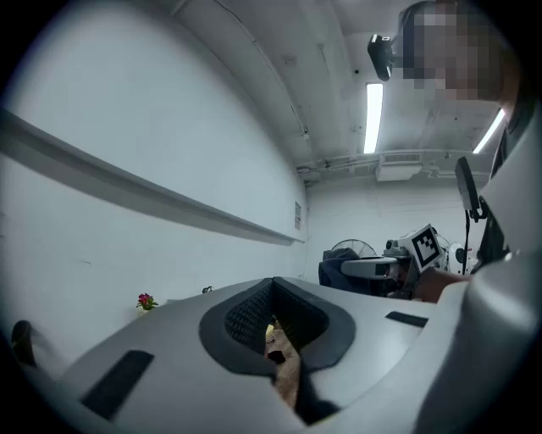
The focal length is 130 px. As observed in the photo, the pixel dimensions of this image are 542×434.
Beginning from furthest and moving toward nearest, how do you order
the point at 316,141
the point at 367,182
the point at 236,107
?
the point at 367,182, the point at 316,141, the point at 236,107

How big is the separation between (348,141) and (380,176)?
110.5 centimetres

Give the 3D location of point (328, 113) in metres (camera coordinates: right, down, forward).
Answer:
(0.907, -1.645, 1.615)

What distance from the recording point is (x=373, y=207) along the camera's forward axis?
7.877 feet

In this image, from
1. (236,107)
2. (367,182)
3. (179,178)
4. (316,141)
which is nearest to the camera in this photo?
(179,178)

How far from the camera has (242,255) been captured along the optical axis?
134.0cm

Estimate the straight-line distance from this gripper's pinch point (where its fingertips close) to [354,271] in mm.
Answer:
159

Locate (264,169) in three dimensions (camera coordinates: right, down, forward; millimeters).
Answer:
(-86, -583, 1563)

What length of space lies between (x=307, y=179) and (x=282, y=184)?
143.0 cm

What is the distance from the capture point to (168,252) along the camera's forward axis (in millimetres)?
703

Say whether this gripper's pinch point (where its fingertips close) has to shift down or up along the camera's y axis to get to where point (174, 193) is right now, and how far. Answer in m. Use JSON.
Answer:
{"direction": "up", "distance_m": 0.191}

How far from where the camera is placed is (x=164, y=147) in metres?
0.57

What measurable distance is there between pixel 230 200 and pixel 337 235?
248.6cm

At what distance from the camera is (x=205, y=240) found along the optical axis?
97.1cm

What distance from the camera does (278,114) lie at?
5.429ft

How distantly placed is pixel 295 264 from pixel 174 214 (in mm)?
2508

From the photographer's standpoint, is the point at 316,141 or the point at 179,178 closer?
the point at 179,178

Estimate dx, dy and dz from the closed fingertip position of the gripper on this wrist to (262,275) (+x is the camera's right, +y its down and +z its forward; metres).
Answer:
(-0.124, 0.756, 1.533)

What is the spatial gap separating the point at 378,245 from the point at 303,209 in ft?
5.92

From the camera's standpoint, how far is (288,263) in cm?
237.3

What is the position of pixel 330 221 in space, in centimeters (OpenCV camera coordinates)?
(138.1, 13.7, 281.3)

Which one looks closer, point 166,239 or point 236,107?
point 166,239

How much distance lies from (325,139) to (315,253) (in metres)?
2.40

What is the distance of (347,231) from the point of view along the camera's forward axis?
254.8 centimetres

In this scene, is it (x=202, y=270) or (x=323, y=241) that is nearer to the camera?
(x=202, y=270)

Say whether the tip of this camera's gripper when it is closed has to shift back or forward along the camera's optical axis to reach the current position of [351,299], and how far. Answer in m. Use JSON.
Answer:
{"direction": "back", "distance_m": 0.050}

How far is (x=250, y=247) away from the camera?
4.786ft
